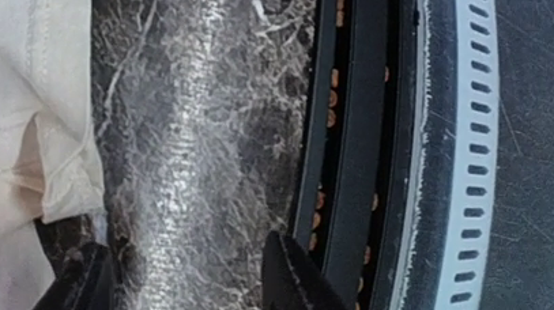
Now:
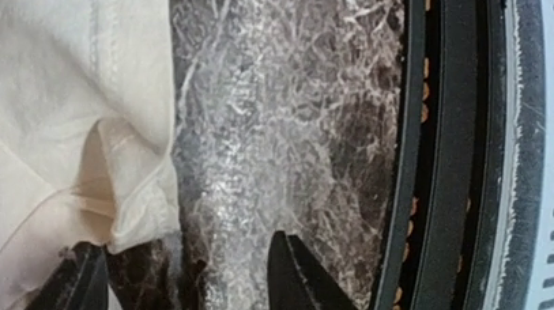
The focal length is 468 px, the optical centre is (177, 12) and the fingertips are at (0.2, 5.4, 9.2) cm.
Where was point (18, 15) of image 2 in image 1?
out of view
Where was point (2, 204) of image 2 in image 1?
out of view
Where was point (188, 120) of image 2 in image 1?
[113, 117]
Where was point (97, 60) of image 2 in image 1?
[31, 65]
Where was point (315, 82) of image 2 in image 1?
[226, 88]
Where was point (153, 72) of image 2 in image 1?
[74, 76]
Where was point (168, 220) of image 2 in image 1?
[92, 198]
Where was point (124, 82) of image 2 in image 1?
[52, 83]
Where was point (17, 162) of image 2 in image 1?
out of view
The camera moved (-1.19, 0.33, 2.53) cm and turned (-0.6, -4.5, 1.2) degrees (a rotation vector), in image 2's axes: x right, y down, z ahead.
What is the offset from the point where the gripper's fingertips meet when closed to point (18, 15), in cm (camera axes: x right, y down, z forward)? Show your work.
In image 1: out of view, so can't triangulate
Depth by eye: about 10.0 cm
Right of the camera = (x - centre x) * depth / focal length = (18 - 177) * 10.0 / 468 = -3.4 cm
Down from the camera = (y - centre y) * depth / focal length = (15 - 12) * 10.0 / 468 = 0.1 cm
From the fingertips = (right, down, depth) - fingertips = (-3.4, 0.1, 10.0) - (0.2, 5.4, 9.2) = (-3.6, -5.3, 0.8) cm
Between the fingers? no
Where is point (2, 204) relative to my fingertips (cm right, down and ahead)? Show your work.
In image 1: out of view, so can't triangulate
Depth by eye: about 10.2 cm
Right of the camera: about -4.3 cm
Down from the camera: about 4.7 cm
From the fingertips = (right, down, depth) - fingertips = (-4.3, 4.7, 10.2) - (0.2, 5.4, 9.2) = (-4.5, -0.7, 1.0) cm
Between the fingers? maybe
